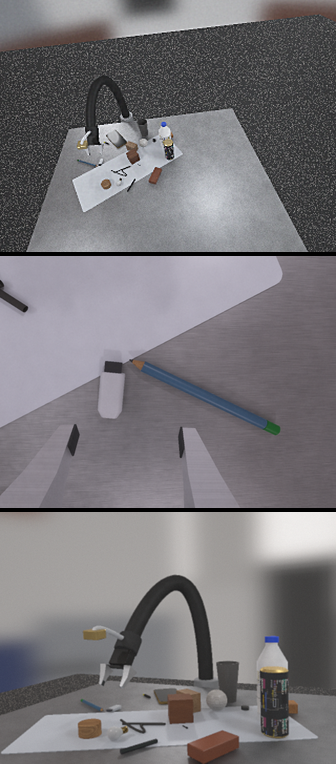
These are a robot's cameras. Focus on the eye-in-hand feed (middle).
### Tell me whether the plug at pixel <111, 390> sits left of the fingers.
yep

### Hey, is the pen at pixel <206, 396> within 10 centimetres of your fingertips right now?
yep

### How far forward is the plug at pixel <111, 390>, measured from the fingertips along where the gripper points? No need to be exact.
approximately 5 centimetres

